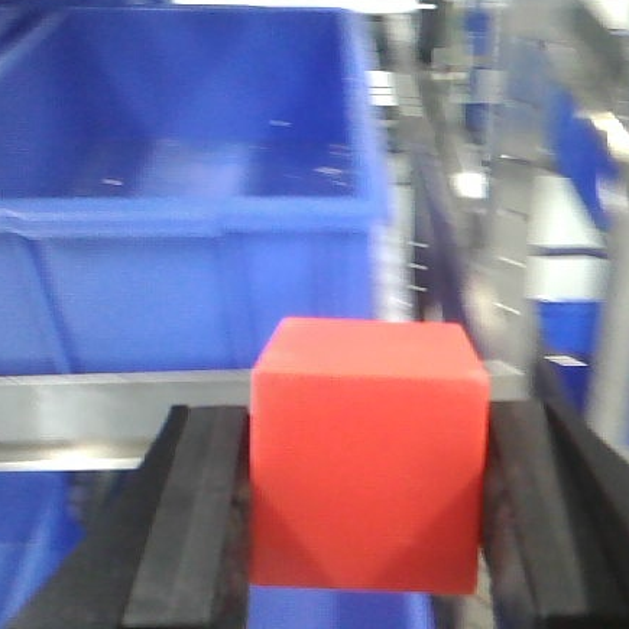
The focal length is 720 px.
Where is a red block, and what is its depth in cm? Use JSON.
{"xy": [372, 411], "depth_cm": 9.9}
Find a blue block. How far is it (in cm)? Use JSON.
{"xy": [153, 184], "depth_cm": 81.8}
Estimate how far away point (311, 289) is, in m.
0.520
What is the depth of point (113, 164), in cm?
85.6
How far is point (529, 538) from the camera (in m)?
0.084
